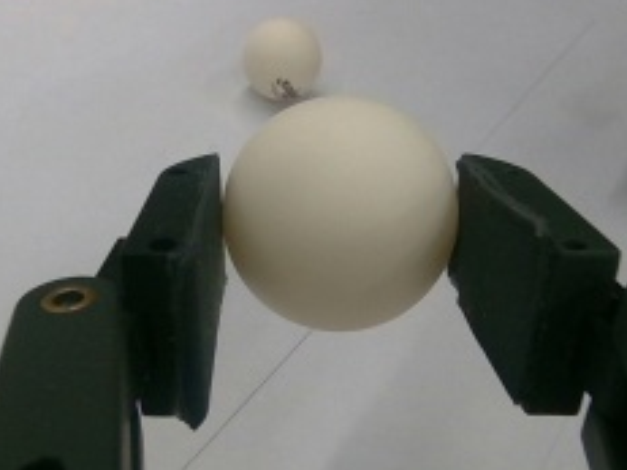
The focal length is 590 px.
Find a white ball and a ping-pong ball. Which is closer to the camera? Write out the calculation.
White ball: pixel (283, 50), depth: about 28.0 cm
Ping-pong ball: pixel (337, 207), depth: about 9.5 cm
Depths: 9.5 < 28.0
Answer: ping-pong ball
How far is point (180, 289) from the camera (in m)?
0.079
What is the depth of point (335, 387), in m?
0.209
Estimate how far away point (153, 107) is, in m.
0.297
